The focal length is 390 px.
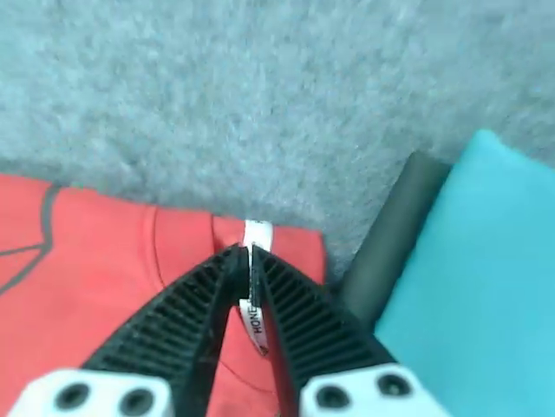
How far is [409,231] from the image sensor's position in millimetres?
142

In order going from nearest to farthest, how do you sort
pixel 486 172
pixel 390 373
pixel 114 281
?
pixel 390 373 → pixel 486 172 → pixel 114 281

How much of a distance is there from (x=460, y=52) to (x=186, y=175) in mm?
104

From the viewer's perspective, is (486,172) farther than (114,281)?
No

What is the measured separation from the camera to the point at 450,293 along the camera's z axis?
133 millimetres

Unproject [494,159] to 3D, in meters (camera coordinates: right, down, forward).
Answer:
(0.069, -0.014, 0.123)

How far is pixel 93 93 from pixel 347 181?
3.77 inches

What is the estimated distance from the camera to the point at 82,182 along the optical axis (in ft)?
0.489

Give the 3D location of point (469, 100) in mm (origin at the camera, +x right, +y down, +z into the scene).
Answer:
(68, -36, 137)

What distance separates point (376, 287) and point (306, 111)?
7.1 centimetres

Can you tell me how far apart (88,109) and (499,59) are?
142 mm

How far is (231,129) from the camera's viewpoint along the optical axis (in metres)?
0.141

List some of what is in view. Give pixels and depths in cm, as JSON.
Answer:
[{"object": "teal shirt", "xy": [469, 260], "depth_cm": 12.9}]

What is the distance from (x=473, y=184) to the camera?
127 mm

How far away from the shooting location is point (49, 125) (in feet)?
0.464

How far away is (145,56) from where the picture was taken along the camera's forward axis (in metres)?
0.133

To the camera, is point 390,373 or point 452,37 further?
point 452,37

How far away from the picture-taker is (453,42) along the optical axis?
13.1cm
